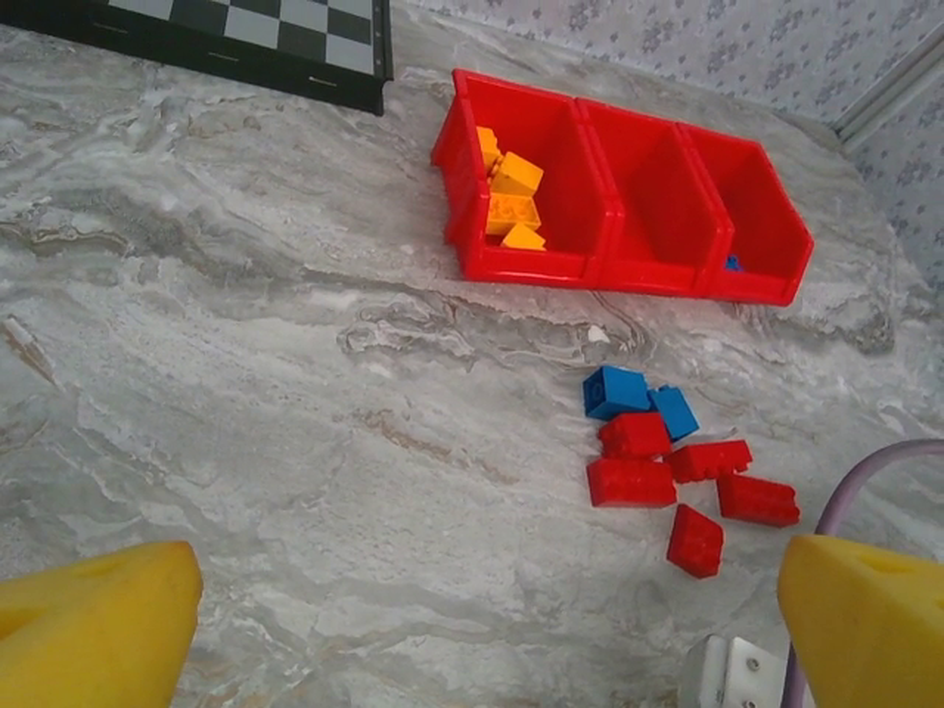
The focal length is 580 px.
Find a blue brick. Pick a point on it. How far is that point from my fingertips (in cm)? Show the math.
Where the fingertips would meet: at (487, 572), depth ≈ 9.3 cm
Blue brick: at (614, 391), depth ≈ 44.4 cm
Ahead = object depth - fingertip depth = 44.4 - 9.3 = 35.1 cm
Right of the fingertips ≈ 10.2 cm
Down from the fingertips ≈ -0.7 cm
Straight-line distance = √(ahead² + right² + down²) = √(35.1² + 10.2² + (-0.7)²) = 36.6 cm
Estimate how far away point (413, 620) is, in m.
0.342
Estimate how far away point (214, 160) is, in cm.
44.5
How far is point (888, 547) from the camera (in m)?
0.519
